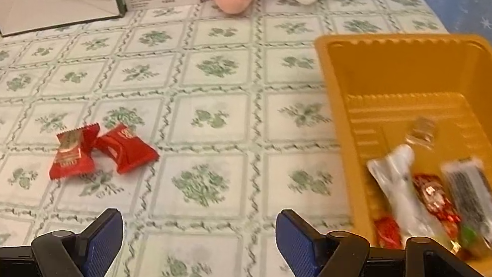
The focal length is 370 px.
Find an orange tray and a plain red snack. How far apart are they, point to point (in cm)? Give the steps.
Orange tray: pixel (383, 81), depth ≈ 36.6 cm
Plain red snack: pixel (119, 143), depth ≈ 35.8 cm
Gap across the image ≈ 28.6 cm
Depth gap = 36.6 − 35.8 = 0.8 cm
Straight-line distance = √(gap across the image² + depth gap²) = √(28.6² + 0.8²) = 28.6 cm
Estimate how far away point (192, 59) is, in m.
0.47
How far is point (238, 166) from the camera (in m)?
0.34
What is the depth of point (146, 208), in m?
0.33
